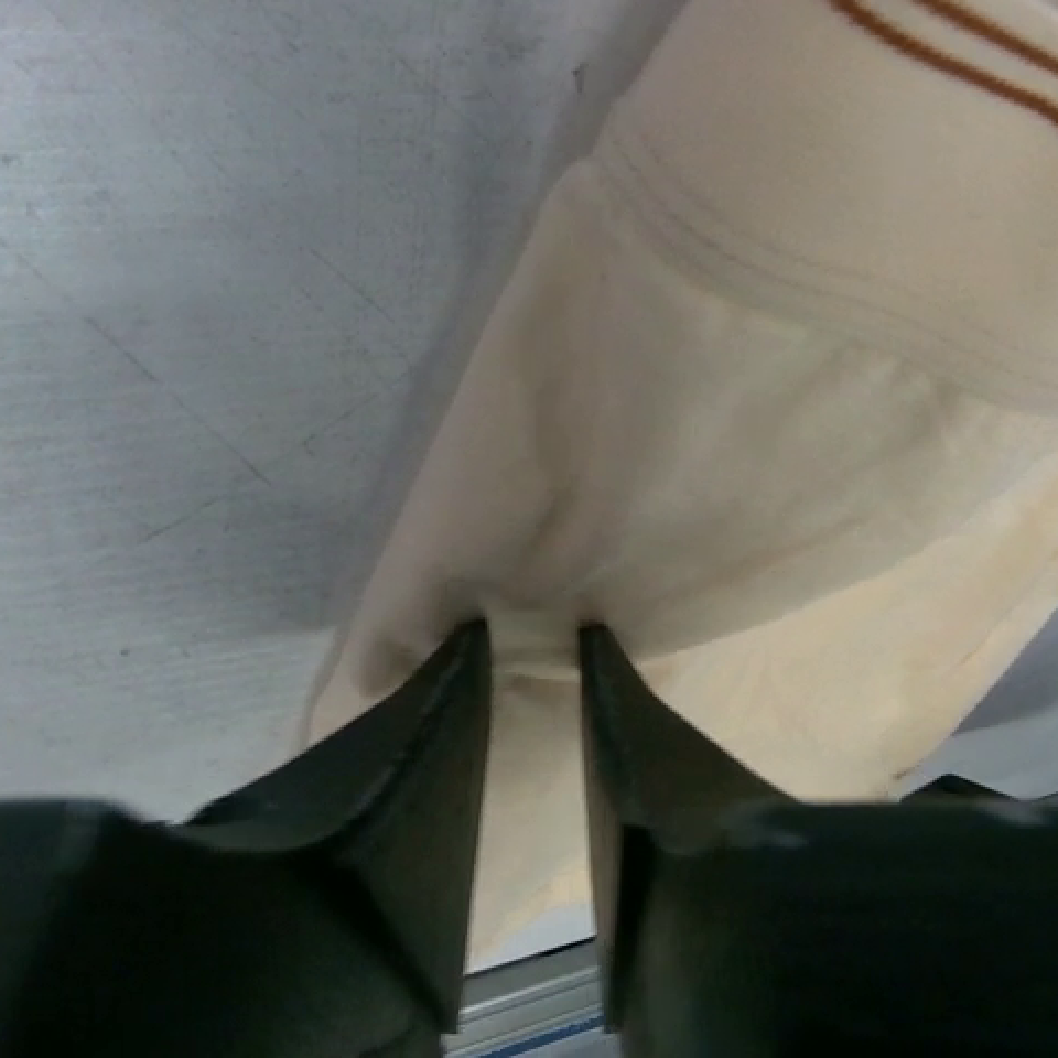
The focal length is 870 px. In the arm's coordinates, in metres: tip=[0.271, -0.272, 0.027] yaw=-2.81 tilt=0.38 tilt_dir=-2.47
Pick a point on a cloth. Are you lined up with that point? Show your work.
Cloth: at (891, 298)
Spot straight below the gripper: (529, 615)
Error right in the image ≈ 0.059 m
Error up in the image ≈ 0.051 m
Image right, in the arm's axes = (cos(yaw), sin(yaw)) = (cos(-2.81), sin(-2.81)) = (-0.946, -0.326)
Image up, in the arm's axes = (-sin(yaw), cos(yaw)) = (0.326, -0.946)
Move = error right · image right + error up · image up = 0.059 · (-0.946, -0.326) + 0.051 · (0.326, -0.946) = (-0.039, -0.067) m
New position = tip + move = (0.271, -0.272) + (-0.039, -0.067) = (0.232, -0.339) m
Length of the move = √((-0.039)² + (-0.067)²) = 0.078 m
Lined up (within 0.02 m)? 0.078 ≥ 0.02, so no
